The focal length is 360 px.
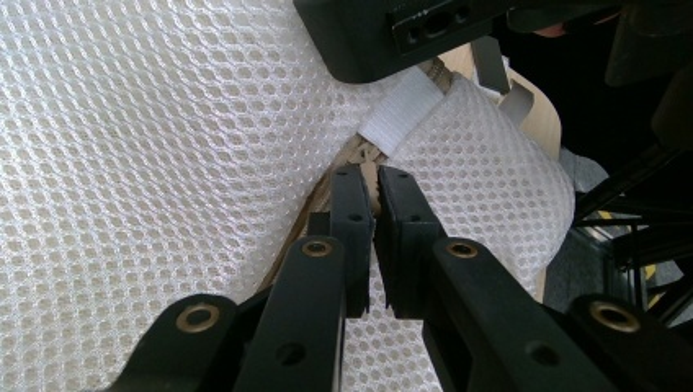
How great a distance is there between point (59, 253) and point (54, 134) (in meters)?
0.035

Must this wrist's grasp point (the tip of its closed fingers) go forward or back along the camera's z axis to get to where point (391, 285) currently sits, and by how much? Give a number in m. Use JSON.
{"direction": "back", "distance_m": 0.034}

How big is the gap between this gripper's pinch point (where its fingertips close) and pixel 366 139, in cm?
2.2

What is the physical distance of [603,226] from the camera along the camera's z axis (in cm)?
118.3

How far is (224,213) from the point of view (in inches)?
4.35

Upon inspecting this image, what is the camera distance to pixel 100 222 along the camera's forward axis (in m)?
0.100

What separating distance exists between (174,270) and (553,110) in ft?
0.762

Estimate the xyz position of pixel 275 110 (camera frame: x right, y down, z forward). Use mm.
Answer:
(-21, -26, 107)

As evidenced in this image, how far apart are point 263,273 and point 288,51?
6.8cm

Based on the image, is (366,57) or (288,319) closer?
(288,319)

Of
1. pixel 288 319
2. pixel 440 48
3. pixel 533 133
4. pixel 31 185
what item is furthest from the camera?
pixel 533 133

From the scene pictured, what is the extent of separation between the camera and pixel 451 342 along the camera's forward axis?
0.066 metres

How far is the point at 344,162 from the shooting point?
119mm

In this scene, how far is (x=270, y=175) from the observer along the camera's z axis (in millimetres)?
112

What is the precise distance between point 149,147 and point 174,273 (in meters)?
0.038

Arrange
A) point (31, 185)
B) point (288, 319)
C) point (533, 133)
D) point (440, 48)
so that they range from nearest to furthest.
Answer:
point (288, 319) < point (440, 48) < point (31, 185) < point (533, 133)

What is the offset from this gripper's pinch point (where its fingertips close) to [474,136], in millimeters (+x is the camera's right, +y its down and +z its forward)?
(36, -24, 16)

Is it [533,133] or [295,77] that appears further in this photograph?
[533,133]

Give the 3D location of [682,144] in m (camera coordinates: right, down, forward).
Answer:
(0.126, -0.019, 0.132)

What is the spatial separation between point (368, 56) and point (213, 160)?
5.8 centimetres

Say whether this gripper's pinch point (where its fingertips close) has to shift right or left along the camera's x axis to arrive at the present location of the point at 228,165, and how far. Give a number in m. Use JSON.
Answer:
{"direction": "left", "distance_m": 0.046}

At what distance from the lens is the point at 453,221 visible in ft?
0.429

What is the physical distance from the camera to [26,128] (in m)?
0.100

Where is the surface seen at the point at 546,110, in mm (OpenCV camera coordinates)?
(126, -54, 221)

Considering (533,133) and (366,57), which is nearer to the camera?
(366,57)

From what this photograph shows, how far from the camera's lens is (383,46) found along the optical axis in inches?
2.99

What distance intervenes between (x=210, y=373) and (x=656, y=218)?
52.78 inches
